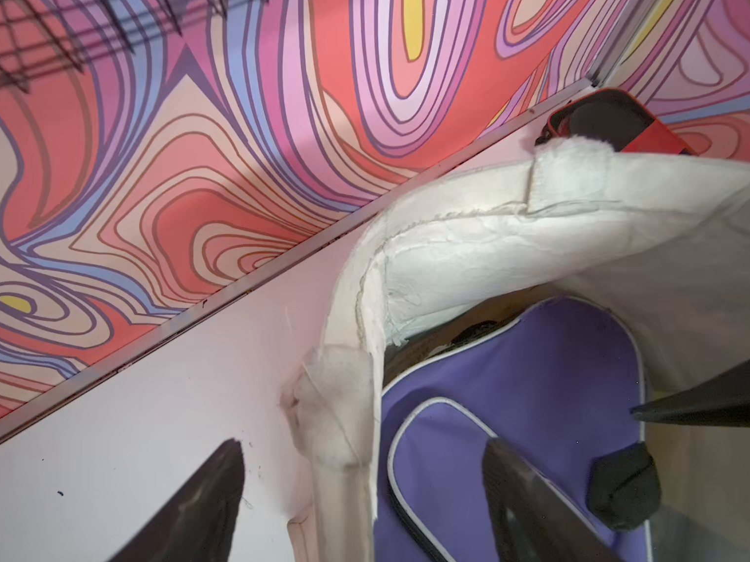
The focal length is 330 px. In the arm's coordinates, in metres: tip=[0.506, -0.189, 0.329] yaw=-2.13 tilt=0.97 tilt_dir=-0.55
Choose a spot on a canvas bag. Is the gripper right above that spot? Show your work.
Canvas bag: at (691, 243)
Spot straight below the gripper: (364, 465)
Offset right in the image ≈ 0.184 m
Offset up in the image ≈ 0.101 m
Image right, in the arm's axes = (cos(yaw), sin(yaw)) = (cos(-2.13), sin(-2.13)) = (-0.531, -0.848)
Image up, in the arm's axes = (-sin(yaw), cos(yaw)) = (0.848, -0.531)
Move = offset right × image right + offset up × image up = 0.184 × (-0.531, -0.848) + 0.101 × (0.848, -0.531) = (-0.012, -0.210) m
Goal = tip + move = (0.506, -0.189) + (-0.012, -0.210) = (0.494, -0.399) m
Length of the move = √((-0.012)² + (-0.210)²) = 0.210 m
Lined up (within 0.02 m)? 0.210 ≥ 0.02, so no
